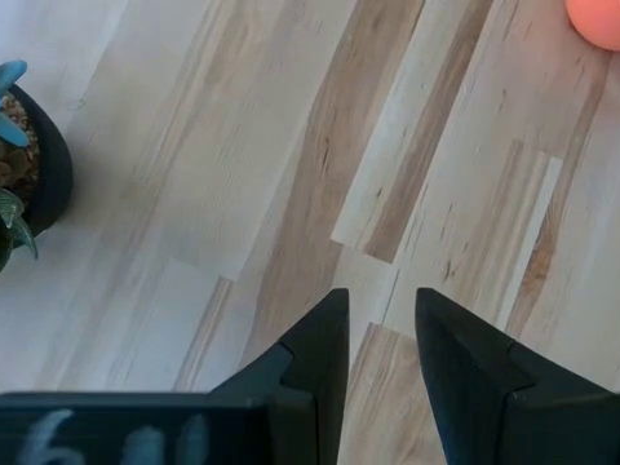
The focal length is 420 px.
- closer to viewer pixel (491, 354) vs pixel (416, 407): pixel (491, 354)
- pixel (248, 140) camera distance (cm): 27.7
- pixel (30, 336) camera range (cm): 26.8
